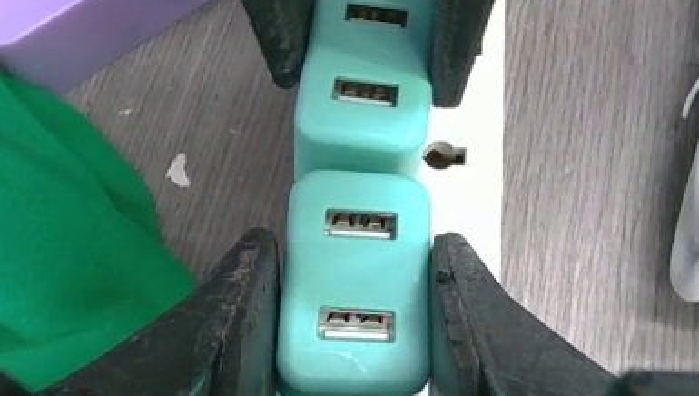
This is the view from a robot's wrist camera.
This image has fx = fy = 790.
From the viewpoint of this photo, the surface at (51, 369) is 17.4 centimeters away.
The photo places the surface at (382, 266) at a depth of 13.2 centimeters.
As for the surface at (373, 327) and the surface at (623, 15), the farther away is the surface at (623, 15).
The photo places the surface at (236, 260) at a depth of 12.7 centimeters.
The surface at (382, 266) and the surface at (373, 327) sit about 1.0 centimeters from each other.
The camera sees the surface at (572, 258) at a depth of 21.2 centimeters.
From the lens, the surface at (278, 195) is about 22.5 centimeters away.
